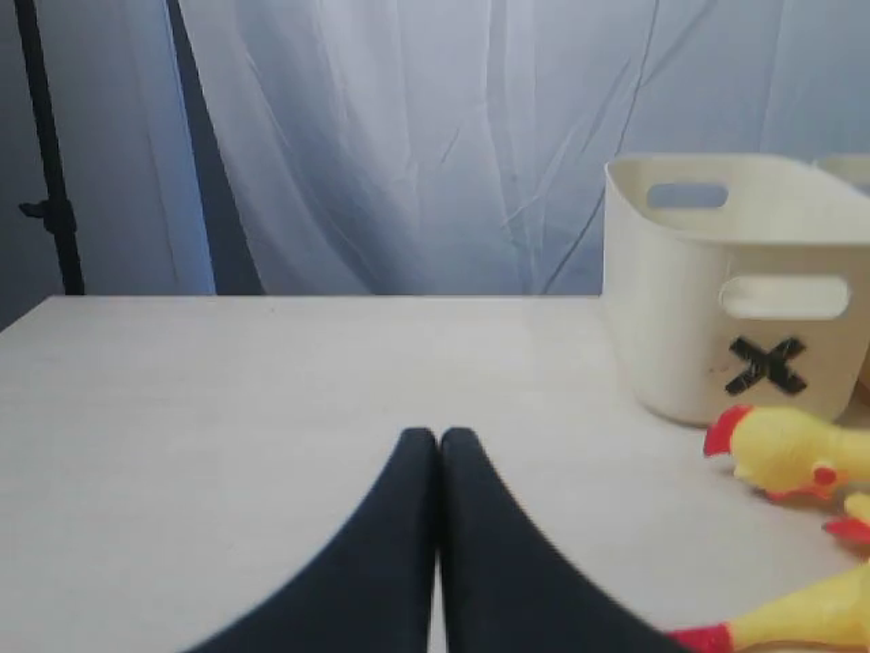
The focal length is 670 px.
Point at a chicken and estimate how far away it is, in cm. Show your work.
Position in the image: (786, 452)
Opposite edges: (785, 497), (788, 407)
Span in pixels = sqrt((788 - 785)^2 + (497 - 407)^2) = 90 px
Actual span ≈ 5.5 cm
Distance from the camera = focal length * actual span / span in pixels = 670 * 5.5 / 90 = 40.9 cm
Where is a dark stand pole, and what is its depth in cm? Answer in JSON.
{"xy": [56, 214], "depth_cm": 77.2}
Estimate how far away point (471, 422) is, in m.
0.503
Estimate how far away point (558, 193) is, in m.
0.815
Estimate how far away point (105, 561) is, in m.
0.384
